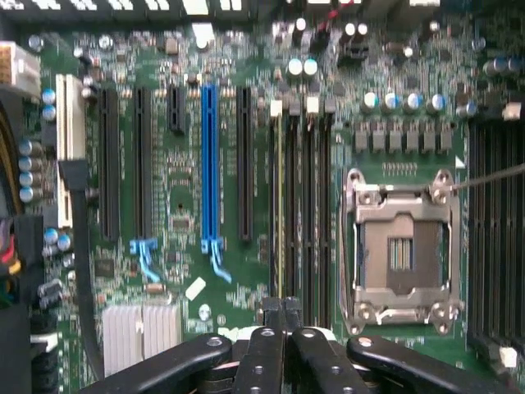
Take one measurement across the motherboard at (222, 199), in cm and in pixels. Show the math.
Actual size ≈ 27.4 cm
Edge pixels: (25, 208), (468, 189)
Apparent size = √((468 - 25)² + (208 - 189)²) = 443 px
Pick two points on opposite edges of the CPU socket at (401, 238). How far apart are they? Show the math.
Actual size ≈ 8.5 cm
Edge pixels: (400, 323), (402, 184)
Apparent size = √((402 - 400)² + (323 - 184)²) = 139 px
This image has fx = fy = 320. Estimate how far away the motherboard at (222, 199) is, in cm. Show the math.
Depth = focal length × actual size / apparent size = 320 × 27.4 / 443 = 19.8 cm
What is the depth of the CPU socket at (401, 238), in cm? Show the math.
Depth = focal length × actual size / apparent size = 320 × 8.5 / 139 = 19.6 cm
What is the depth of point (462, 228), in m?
0.201
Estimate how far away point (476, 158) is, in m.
0.199
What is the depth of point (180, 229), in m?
0.198
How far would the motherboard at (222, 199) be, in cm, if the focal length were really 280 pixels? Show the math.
Depth = focal length × actual size / apparent size = 280 × 27.4 / 443 = 17.3 cm
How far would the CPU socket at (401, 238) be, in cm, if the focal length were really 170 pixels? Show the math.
Depth = focal length × actual size / apparent size = 170 × 8.5 / 139 = 10.4 cm
